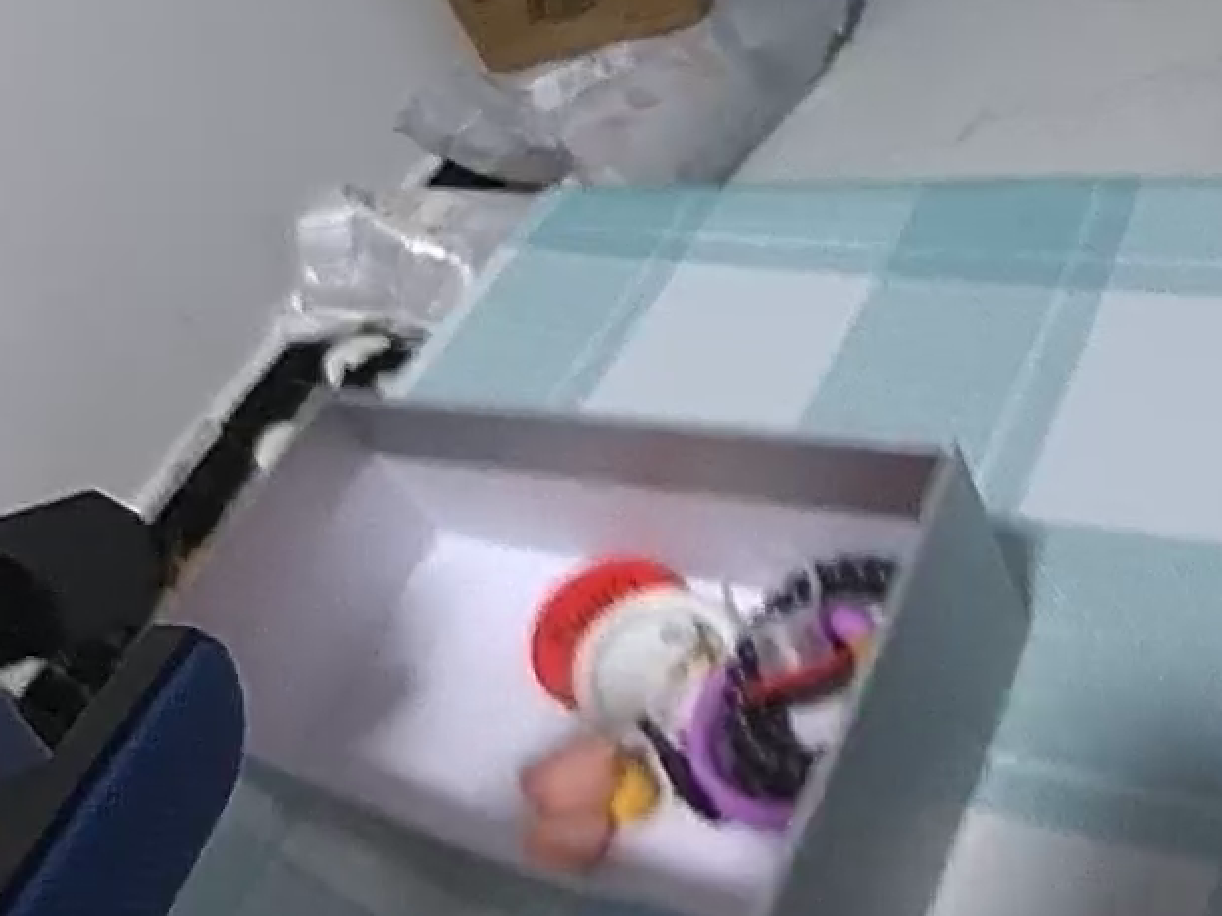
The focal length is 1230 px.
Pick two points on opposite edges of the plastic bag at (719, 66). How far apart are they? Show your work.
Physical size: about 43.0 cm
Opposite edges: (486, 174), (858, 3)
Size in pixels = sqrt((858 - 486)^2 + (174 - 3)^2) = 409 px
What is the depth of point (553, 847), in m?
0.246
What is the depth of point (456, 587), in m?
0.328
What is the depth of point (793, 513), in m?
0.255
